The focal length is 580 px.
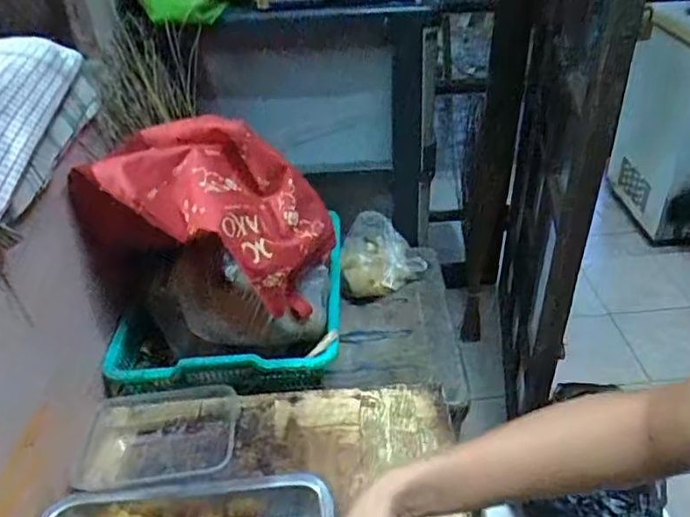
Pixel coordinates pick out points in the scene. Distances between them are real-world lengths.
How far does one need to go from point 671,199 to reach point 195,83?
2.068m

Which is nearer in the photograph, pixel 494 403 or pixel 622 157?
pixel 494 403

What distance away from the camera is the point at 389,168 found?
104.4cm

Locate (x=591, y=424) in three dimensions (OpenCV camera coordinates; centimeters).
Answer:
(17.2, 11.6, 39.9)

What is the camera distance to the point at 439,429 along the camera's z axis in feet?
2.325

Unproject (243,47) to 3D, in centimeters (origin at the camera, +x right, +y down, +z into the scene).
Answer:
(-15.1, -31.5, 88.2)

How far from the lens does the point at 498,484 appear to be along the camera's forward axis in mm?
412

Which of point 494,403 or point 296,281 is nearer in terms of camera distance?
point 296,281

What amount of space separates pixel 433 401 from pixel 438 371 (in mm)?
133

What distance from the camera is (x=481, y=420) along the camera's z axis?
1562mm

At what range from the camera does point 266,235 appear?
0.694 meters

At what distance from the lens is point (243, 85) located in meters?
0.940

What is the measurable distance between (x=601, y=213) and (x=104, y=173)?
2011 mm

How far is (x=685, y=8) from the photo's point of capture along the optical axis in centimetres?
162.8

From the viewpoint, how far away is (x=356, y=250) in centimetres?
102.7

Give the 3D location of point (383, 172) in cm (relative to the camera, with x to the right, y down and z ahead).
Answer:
(7.0, -15.6, 104.9)

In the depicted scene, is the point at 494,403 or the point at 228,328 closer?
the point at 228,328

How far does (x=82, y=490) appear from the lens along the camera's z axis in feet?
2.071

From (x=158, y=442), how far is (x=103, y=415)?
0.072m

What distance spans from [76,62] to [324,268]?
40.5 centimetres

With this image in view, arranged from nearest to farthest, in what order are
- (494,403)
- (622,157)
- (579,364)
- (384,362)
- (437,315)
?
(384,362) → (437,315) → (494,403) → (579,364) → (622,157)

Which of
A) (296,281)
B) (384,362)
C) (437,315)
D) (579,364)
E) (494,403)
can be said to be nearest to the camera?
(296,281)

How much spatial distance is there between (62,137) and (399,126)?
0.506 metres
